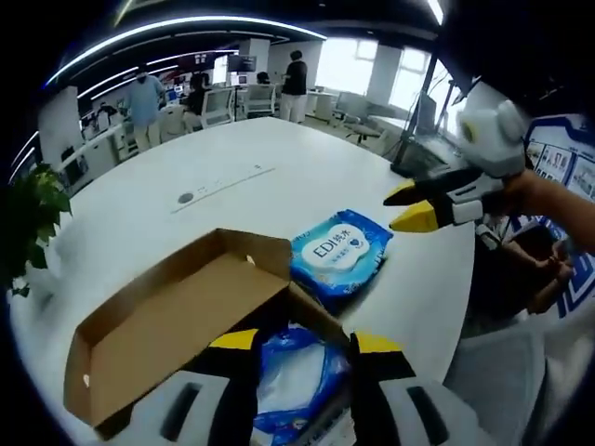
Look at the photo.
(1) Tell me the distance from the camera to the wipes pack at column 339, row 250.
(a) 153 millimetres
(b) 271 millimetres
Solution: (b)
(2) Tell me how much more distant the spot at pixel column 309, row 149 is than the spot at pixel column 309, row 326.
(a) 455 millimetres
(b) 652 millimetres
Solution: (a)
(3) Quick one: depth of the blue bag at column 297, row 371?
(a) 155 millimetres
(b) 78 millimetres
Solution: (a)
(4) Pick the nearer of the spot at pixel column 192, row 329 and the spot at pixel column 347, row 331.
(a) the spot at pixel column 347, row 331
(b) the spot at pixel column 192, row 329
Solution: (b)
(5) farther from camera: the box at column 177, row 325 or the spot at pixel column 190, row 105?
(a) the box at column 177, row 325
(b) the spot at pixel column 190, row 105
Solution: (b)
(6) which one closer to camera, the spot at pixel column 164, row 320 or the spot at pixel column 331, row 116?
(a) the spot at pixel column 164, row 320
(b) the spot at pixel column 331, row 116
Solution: (a)
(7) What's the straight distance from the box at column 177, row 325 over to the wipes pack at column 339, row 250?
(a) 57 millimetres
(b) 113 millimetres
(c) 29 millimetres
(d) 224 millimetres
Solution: (d)
